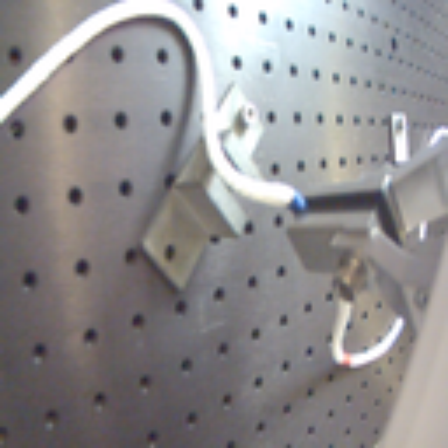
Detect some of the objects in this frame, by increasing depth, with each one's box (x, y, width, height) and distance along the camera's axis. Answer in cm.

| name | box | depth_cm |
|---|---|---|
| white cable | [0, 0, 304, 210] | 13.8 |
| metal angle bracket | [144, 88, 118, 202] | 17.6 |

